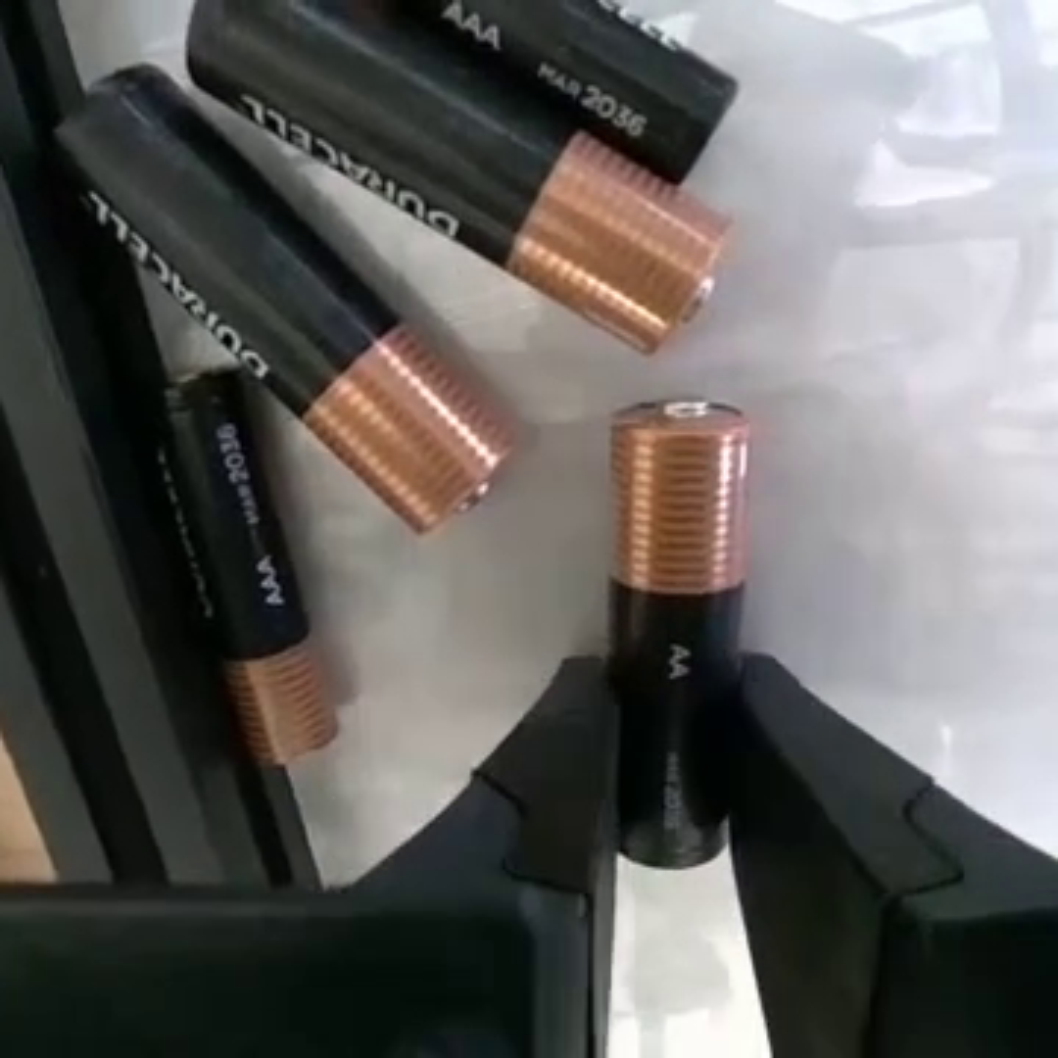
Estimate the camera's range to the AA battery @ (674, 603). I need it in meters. 0.090
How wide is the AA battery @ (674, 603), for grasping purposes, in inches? 0.5
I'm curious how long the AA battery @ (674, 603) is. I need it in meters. 0.047
